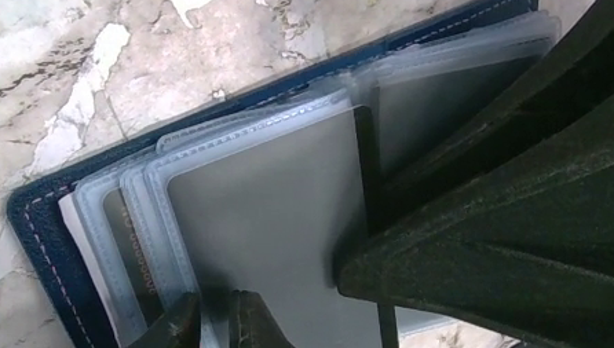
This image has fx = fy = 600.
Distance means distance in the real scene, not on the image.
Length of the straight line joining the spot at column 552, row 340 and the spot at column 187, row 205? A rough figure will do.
roughly 9cm
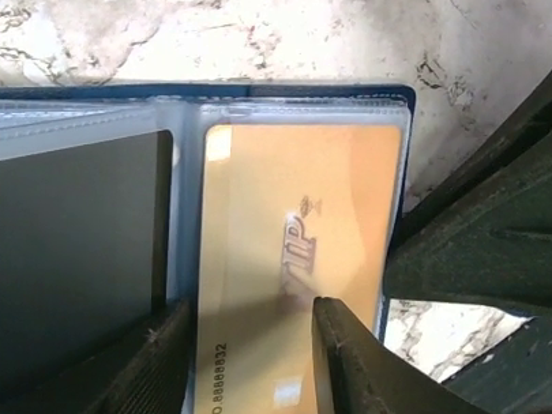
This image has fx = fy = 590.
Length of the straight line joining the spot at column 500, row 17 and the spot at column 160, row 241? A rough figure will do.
roughly 13cm
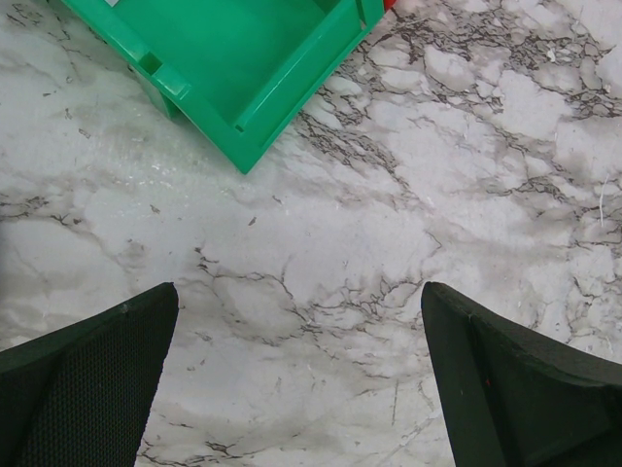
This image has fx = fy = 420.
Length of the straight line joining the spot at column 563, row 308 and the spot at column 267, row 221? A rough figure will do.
roughly 23cm
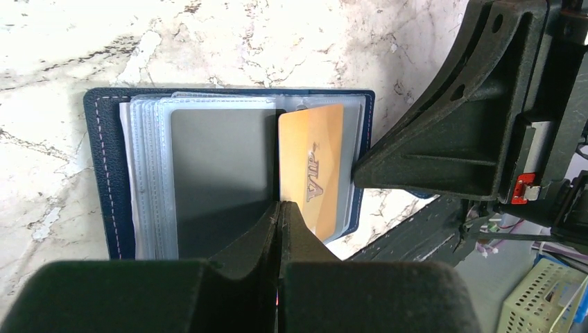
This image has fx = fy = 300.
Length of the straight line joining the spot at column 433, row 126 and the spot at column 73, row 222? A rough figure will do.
roughly 18cm
